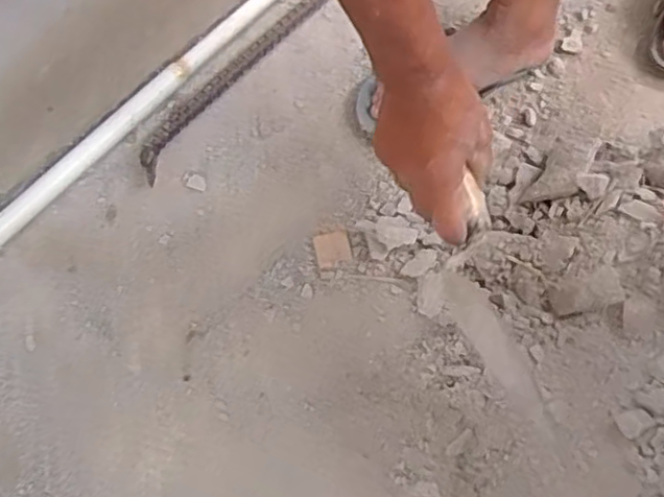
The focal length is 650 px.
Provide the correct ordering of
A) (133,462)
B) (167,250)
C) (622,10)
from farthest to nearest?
(622,10) > (167,250) > (133,462)

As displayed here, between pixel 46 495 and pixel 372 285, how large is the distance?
0.346m

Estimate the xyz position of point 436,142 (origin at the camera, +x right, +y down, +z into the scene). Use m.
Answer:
(0.078, -0.079, 0.485)

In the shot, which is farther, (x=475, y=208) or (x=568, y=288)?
(x=568, y=288)

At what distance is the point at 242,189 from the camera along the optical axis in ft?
2.291

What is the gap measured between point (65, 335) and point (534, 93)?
56.0 cm

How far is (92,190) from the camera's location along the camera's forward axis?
70.9cm

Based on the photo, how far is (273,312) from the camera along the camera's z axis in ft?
2.075

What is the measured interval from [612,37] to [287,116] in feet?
1.296

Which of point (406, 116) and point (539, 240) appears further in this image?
point (539, 240)

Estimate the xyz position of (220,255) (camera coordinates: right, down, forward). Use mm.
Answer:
(-113, 7, 663)

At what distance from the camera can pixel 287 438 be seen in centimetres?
58.3

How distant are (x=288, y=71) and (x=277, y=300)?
290mm

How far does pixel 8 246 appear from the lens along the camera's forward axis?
66.9cm

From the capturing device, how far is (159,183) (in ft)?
2.299

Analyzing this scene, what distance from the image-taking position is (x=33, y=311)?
2.104ft

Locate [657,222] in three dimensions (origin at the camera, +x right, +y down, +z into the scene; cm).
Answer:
(29.1, -2.3, 58.3)

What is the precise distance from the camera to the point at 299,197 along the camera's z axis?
2.251 feet

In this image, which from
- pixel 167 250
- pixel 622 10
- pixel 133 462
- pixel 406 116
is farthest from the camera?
pixel 622 10

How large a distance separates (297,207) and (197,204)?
0.351 feet

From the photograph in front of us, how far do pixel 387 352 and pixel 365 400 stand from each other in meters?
0.050

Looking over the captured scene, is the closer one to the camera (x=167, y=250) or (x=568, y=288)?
(x=568, y=288)

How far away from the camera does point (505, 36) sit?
26.38 inches
